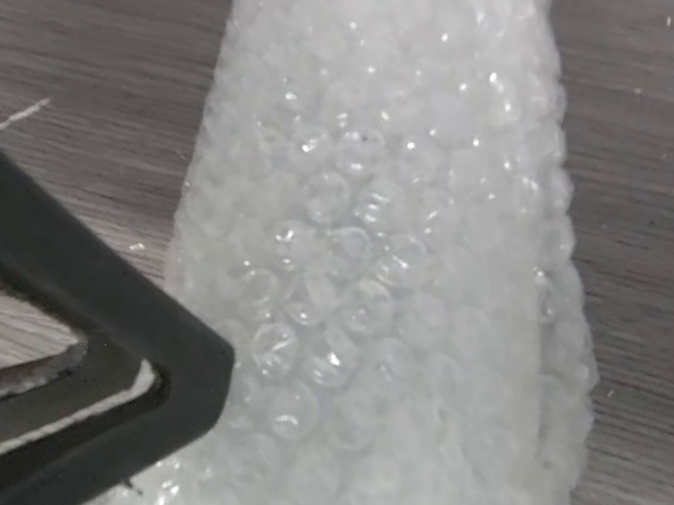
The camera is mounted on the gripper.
Q: What's the depth of the surface at (526, 49) in this frame?
A: Around 5.7 inches.
Q: Where along the depth axis is the surface at (8, 199), counting from the camera?
A: Around 2.9 inches.
Q: Find the depth of the surface at (255, 164).
A: Around 5.7 inches.
Q: Between the surface at (621, 133) and the surface at (255, 164), how far is it?
A: Around 4.8 inches.
Q: Report the depth value at the surface at (109, 391).
A: Around 4.4 inches.
Q: depth from camera for the surface at (531, 29)
A: Around 5.7 inches.
